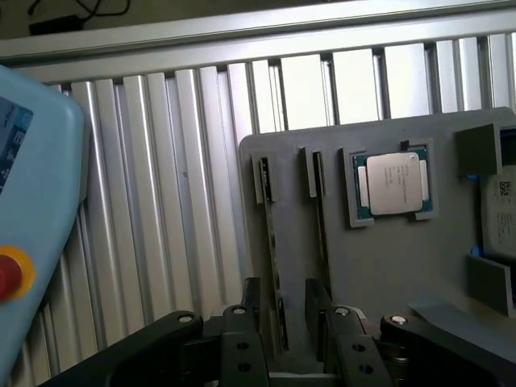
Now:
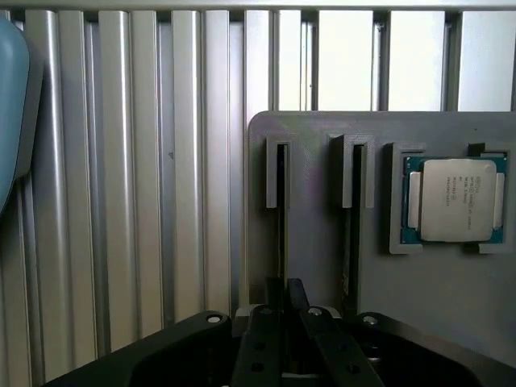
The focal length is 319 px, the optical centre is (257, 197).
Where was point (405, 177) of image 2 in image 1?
[355, 171]
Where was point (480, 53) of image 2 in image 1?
[402, 75]
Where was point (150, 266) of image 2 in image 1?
[178, 258]
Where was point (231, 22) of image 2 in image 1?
[219, 72]
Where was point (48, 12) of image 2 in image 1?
[87, 82]
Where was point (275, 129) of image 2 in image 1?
[258, 147]
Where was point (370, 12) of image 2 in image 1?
[317, 55]
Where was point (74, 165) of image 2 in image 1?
[115, 189]
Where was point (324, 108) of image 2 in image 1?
[292, 127]
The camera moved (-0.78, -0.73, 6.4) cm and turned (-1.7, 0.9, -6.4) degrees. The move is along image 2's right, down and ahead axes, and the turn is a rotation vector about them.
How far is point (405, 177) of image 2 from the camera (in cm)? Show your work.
Match in image 1: (355, 171)
Lens distortion: small
Corrected for the turn = (355, 171) rotated by (1.7, -0.9, 6.4) degrees = (353, 172)
Disparity in x = 353 - 405 = -52 px
Pixels from centre = 353 - 257 = 96 px
Depth = (focal length · move right - pixels from centre · move ahead) / disparity = (319 · (-0.78) - 96 · 6.4) / (-52) = (-248.82 - 614.4) / (-52) = -863.22 / (-52) = 16.6 cm
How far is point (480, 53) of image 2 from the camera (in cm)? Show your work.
Match in image 1: (402, 75)
Lens distortion: small
Corrected for the turn = (402, 75) rotated by (1.7, -0.9, 6.4) degrees = (411, 82)
Disparity in x = 411 - 480 = -69 px
Pixels from centre = 411 - 257 = 154 px
Depth = (focal length · move right - pixels from centre · move ahead) / disparity = (319 · (-0.78) - 154 · 6.4) / (-69) = (-248.82 - 985.6) / (-69) = -1234.42 / (-69) = 17.9 cm
